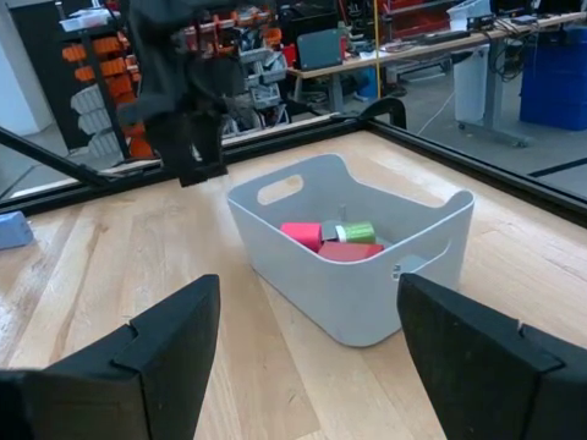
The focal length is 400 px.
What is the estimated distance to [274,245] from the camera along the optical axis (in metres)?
0.319

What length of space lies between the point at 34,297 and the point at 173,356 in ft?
1.473

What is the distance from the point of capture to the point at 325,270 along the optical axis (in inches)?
10.20

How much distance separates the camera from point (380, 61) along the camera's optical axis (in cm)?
234.6

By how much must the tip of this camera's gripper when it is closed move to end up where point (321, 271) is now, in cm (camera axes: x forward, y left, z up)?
(15.6, -1.4, -1.5)

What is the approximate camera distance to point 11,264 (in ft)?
1.664

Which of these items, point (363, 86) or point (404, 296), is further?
point (363, 86)

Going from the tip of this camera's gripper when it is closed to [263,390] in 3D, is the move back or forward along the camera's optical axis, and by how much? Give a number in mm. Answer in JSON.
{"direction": "forward", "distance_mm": 162}

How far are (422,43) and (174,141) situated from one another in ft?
8.447

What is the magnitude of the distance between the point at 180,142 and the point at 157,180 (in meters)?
0.315

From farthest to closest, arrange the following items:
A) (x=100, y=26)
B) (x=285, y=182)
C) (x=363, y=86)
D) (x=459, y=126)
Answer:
(x=363, y=86) → (x=459, y=126) → (x=100, y=26) → (x=285, y=182)

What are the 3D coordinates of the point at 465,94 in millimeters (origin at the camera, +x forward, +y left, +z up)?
(3252, -1371, 1003)

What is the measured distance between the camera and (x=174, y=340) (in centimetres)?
6.9

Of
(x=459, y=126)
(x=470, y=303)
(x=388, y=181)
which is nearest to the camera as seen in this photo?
(x=470, y=303)

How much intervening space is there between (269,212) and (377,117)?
0.448 meters

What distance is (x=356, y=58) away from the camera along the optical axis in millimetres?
2450

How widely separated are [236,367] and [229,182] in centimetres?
39.9

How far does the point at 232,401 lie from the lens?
0.266m

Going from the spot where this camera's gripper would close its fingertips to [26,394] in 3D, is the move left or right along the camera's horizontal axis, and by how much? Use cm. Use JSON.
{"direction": "left", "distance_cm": 2.8}

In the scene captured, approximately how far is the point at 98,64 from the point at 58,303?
2.575 m

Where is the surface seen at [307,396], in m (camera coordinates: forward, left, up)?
(0.261, -0.009, -0.117)

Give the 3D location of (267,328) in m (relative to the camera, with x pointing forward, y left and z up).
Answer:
(0.326, 0.022, -0.090)

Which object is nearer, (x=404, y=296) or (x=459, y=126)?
(x=404, y=296)

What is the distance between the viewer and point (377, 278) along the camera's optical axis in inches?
10.08

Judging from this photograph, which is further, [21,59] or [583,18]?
[21,59]

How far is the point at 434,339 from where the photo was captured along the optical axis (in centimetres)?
8.8

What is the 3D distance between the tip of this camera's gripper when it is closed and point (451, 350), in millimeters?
40
